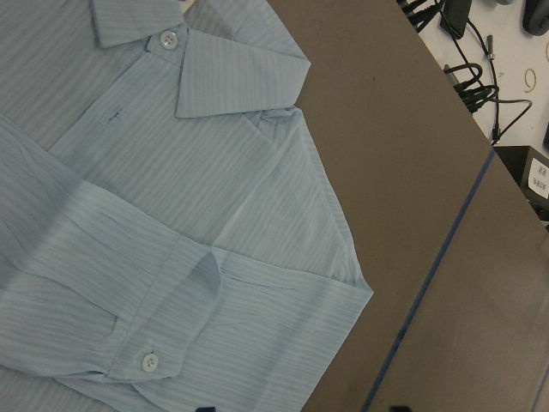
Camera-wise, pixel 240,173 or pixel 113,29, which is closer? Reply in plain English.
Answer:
Pixel 113,29 is closer to the camera.
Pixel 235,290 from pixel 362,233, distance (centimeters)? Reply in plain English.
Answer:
15.1 cm
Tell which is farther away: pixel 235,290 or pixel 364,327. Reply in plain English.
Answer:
Pixel 364,327 lies farther out.
